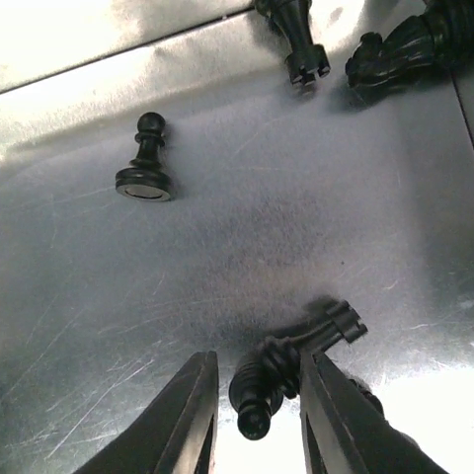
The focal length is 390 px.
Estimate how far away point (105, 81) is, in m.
0.116
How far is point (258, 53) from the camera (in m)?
0.114
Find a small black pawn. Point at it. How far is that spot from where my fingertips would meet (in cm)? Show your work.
Where the fingertips would meet: at (258, 376), depth ≈ 9.5 cm
Small black pawn: at (142, 182), depth ≈ 10.2 cm
Forward = object depth − fingertip depth = 10.2 − 9.5 = 0.7 cm
Right of the fingertips ≈ -3.0 cm
Down from the fingertips ≈ -4.9 cm
Distance = √(forward² + right² + down²) = √(0.7² + (-3.0)² + (-4.9)²) = 5.8 cm
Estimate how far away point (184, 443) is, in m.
0.064
